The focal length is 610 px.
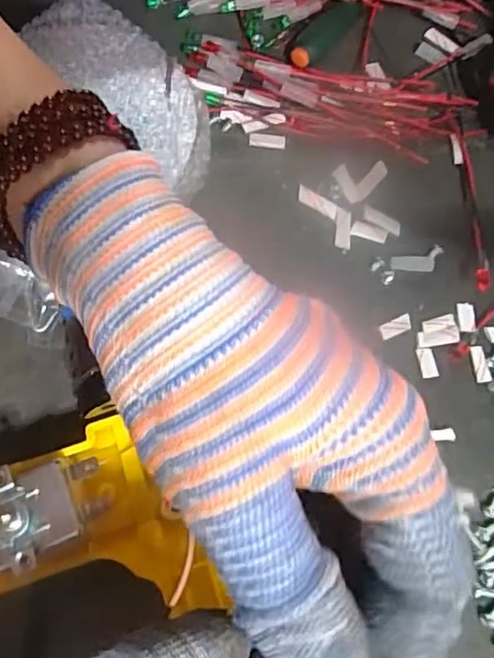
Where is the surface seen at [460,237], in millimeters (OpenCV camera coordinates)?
(100, -46, 303)

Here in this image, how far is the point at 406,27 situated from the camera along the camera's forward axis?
12.76 inches

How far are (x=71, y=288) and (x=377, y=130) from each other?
21.3 centimetres

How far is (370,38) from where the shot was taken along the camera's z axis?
0.320 metres

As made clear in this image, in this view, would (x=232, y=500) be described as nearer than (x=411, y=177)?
Yes

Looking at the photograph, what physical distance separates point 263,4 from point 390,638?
0.290m

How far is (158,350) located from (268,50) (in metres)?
0.236

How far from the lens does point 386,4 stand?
320mm

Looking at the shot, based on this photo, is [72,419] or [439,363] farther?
[439,363]

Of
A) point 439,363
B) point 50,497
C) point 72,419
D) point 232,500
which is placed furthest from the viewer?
point 439,363

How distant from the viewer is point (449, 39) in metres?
0.329

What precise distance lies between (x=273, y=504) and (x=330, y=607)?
0.025 m

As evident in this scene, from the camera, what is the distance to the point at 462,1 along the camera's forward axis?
32.7 cm

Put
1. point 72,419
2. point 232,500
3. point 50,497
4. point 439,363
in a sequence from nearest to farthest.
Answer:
point 232,500, point 50,497, point 72,419, point 439,363

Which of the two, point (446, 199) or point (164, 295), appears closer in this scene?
point (164, 295)

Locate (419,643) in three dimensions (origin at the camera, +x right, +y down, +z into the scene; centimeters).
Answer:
(3.8, 7.1, 15.5)

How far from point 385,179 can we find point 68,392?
0.598ft

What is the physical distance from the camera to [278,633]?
143 millimetres

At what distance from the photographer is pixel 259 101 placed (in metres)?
0.300

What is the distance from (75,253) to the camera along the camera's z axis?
5.61 inches

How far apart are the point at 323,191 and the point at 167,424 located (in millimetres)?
192

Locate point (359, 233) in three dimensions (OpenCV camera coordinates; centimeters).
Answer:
(5.2, -4.8, 29.6)

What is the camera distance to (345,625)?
142 millimetres
